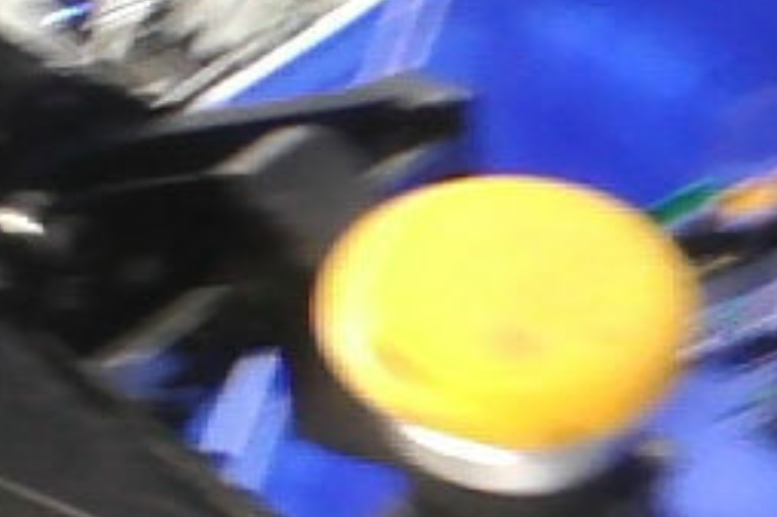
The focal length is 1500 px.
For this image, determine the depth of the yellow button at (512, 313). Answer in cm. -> 16
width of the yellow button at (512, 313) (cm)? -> 4
